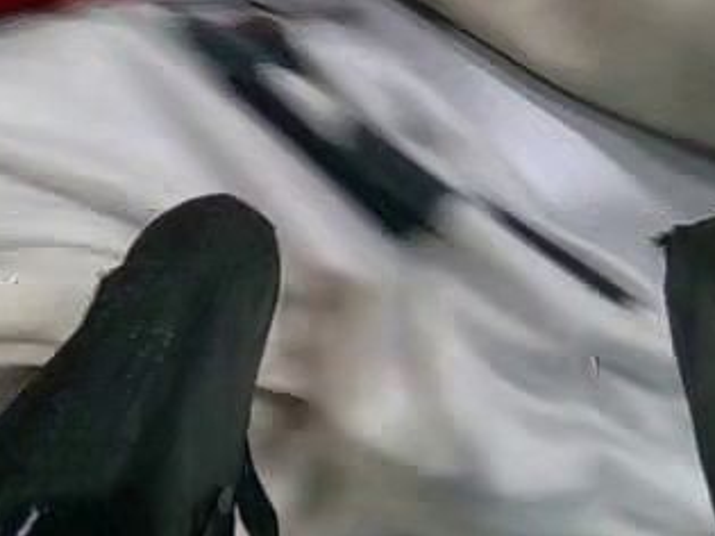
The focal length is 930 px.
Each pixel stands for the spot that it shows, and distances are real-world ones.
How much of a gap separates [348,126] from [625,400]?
8.9 centimetres

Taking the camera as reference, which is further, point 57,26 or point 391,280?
point 57,26

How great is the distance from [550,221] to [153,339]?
16.8 cm

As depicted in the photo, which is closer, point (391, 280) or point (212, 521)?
point (212, 521)

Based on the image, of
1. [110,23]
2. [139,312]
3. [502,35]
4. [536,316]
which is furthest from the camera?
[502,35]

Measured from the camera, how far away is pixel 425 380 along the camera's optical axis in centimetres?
18.0

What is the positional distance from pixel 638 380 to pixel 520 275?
3.1 centimetres

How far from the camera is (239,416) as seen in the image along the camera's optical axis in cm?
9.4

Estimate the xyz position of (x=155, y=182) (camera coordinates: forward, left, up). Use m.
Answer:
(0.204, 0.045, 0.019)

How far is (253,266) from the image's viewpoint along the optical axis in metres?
0.10

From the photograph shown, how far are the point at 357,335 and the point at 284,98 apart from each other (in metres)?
0.07

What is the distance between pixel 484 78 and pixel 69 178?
14.2 centimetres

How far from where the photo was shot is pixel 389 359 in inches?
7.19

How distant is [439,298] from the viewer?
7.41 inches

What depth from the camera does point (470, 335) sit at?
18.5 cm

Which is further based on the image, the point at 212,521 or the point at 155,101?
the point at 155,101

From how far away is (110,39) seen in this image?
229 mm

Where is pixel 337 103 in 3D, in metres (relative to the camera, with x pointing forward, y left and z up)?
(0.224, 0.005, 0.040)

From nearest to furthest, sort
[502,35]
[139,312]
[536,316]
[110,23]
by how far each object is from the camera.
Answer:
[139,312] → [536,316] → [110,23] → [502,35]

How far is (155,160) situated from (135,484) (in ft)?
0.49

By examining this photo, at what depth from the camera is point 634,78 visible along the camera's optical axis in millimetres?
264

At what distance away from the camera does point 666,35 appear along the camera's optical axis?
0.25 meters

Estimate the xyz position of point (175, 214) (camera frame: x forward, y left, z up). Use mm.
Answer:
(99, 19, 6)
